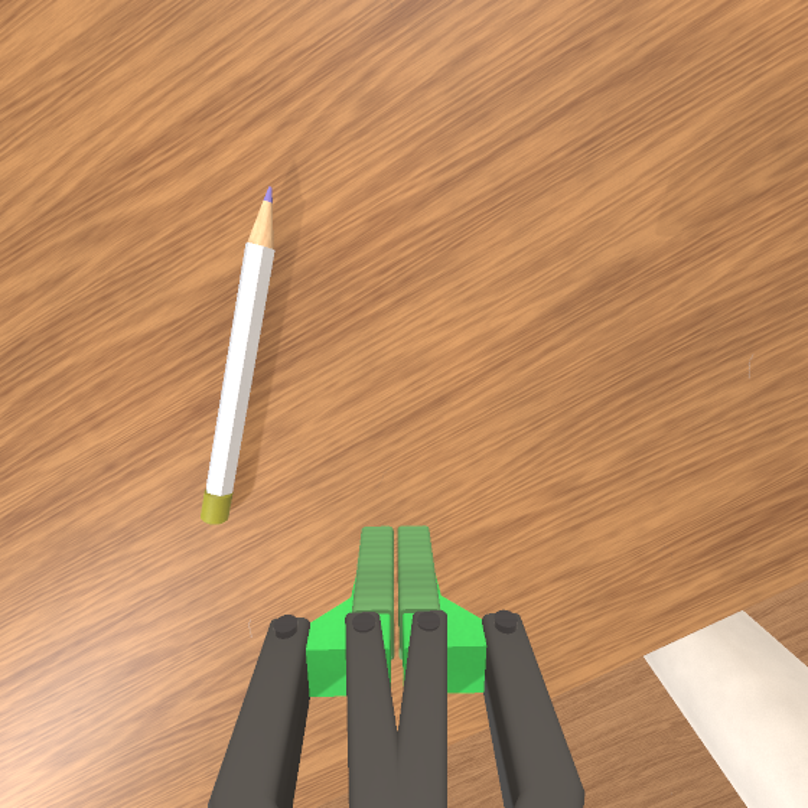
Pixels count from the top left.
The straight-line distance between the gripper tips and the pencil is 3 inches.
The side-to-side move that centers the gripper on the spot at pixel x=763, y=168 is 5 inches right.
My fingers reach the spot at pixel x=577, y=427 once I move 3 inches right, 1 inch up and 2 inches forward.
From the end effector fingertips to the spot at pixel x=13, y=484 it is 7 inches.
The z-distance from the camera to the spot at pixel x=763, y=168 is 6 inches.
